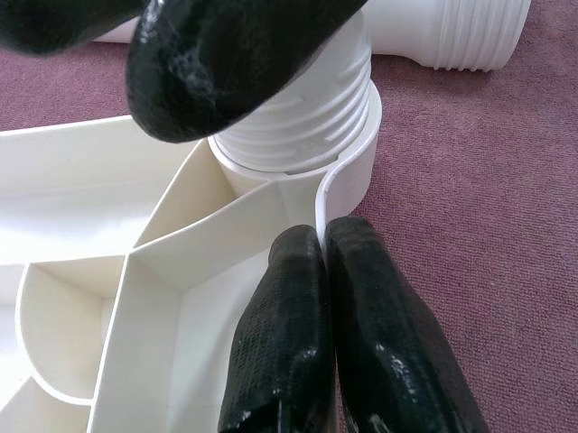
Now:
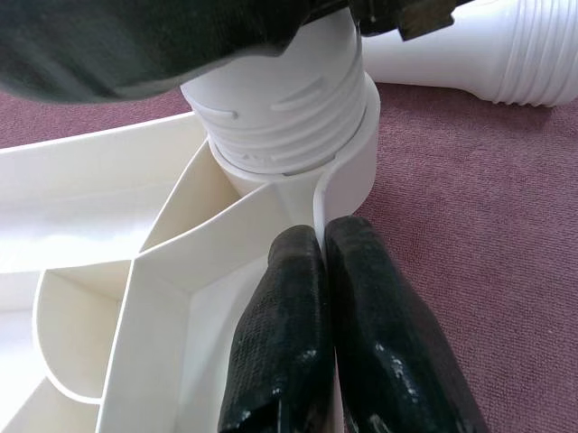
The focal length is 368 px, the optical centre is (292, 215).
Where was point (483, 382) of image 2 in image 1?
hidden
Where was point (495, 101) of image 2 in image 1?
[435, 67]
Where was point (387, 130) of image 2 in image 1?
hidden
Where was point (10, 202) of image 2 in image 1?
out of view
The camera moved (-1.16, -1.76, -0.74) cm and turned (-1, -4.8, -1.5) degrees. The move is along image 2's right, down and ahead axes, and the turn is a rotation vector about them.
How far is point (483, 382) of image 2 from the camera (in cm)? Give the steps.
In image 1: hidden, so can't triangulate
Depth by eye ≈ 12.8 cm
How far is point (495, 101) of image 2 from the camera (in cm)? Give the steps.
In image 1: (435, 67)
Lens distortion: small
Corrected for the turn = (435, 67) rotated by (1, 4.8, 1.5) degrees = (477, 58)
Disparity in y = 58 − 101 = -43 px
Pixels from centre = 58 − 215 = -157 px
Depth = (focal length × move down − pixels from centre × move ahead) / disparity = (368 × (-1.76) − (-157) × (-0.74)) / (-43) = (-647.68 − 116.18) / (-43) = -763.86 / (-43) = 17.8 cm
